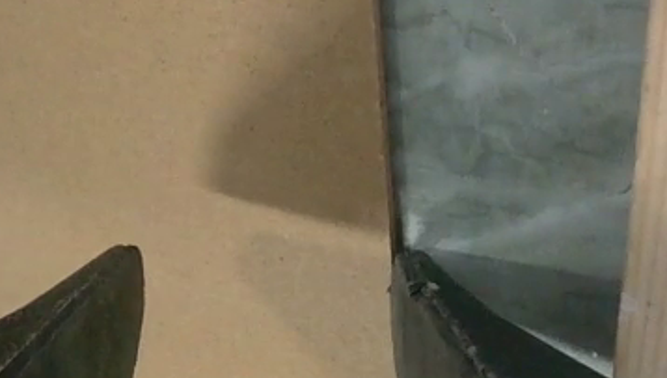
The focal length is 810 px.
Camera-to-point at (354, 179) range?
14.8 centimeters
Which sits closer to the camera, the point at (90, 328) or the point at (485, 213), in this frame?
the point at (90, 328)
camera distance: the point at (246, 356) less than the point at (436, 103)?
no
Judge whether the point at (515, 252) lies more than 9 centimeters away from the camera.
yes
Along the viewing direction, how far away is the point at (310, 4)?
13.6 centimeters
